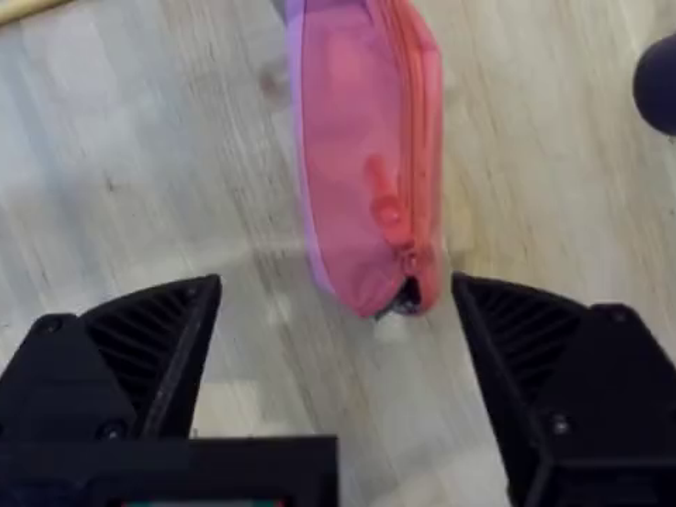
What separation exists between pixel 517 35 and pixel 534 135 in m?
0.074

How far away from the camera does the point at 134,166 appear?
353 millimetres

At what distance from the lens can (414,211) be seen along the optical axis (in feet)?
0.957

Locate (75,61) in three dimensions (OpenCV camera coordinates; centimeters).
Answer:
(-17.8, -13.0, 34.4)

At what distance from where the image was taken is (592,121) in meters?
0.389

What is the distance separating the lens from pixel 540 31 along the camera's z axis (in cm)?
38.0

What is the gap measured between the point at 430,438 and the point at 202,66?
0.317 m

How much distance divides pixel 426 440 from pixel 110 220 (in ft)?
0.917

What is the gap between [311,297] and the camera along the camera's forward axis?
0.374 meters

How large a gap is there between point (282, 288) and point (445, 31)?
22.0 centimetres

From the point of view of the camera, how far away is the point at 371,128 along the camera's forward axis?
0.982 feet

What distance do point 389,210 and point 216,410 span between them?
0.198 metres

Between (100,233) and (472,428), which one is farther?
(472,428)

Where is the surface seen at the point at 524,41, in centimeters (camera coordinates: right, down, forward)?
(13.7, -15.6, 37.9)

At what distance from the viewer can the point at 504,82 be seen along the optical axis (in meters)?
0.379

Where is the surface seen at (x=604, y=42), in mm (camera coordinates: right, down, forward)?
(200, -158, 386)

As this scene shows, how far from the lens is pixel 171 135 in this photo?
0.354m

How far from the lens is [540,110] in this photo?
1.259 feet

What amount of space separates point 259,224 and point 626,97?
0.956ft

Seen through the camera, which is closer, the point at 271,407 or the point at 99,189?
the point at 99,189
